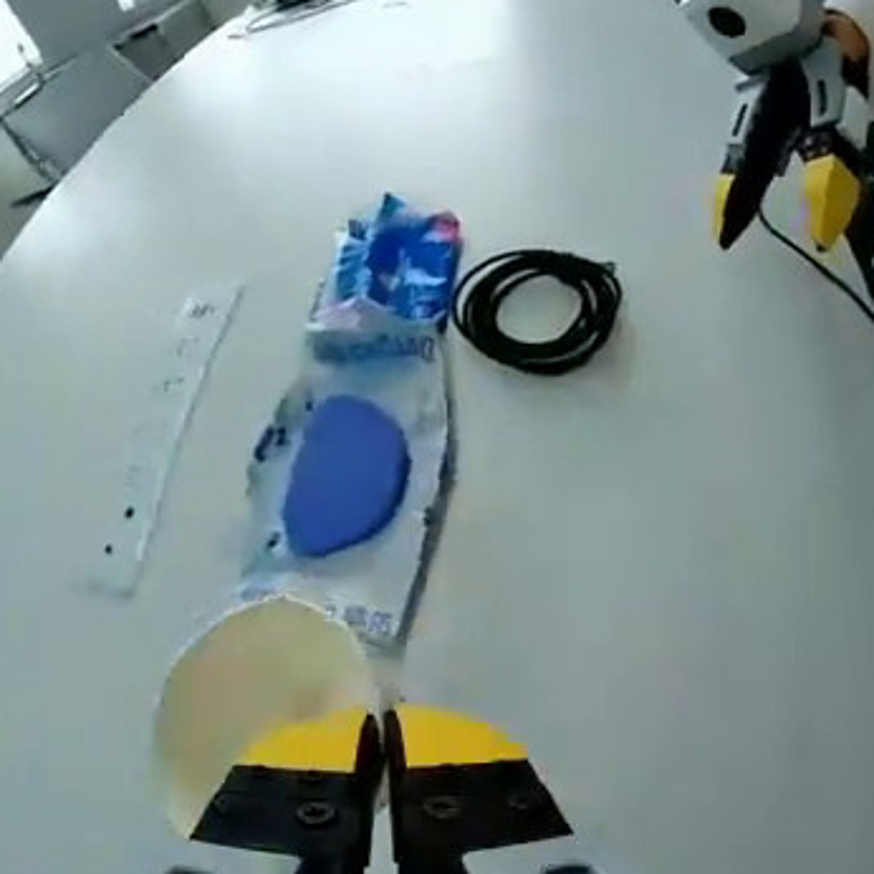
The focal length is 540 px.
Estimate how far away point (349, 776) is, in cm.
8.6
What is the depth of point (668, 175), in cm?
38.9
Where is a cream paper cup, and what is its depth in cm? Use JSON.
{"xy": [253, 698], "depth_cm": 12.3}
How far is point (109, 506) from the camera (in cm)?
38.8
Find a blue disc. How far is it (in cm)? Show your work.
Pixel: (347, 471)
Endpoints: (324, 556), (372, 401)
Size in pixels = sqrt((372 - 324)^2 + (556 - 401)^2) = 162 px
Real size: about 10.5 cm
Depth = focal length * real size / size in pixels = 540 * 10.5 / 162 = 35.0 cm
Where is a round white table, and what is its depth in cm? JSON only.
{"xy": [670, 607], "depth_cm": 25.5}
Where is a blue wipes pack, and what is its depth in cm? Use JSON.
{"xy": [395, 266], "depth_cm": 39.4}
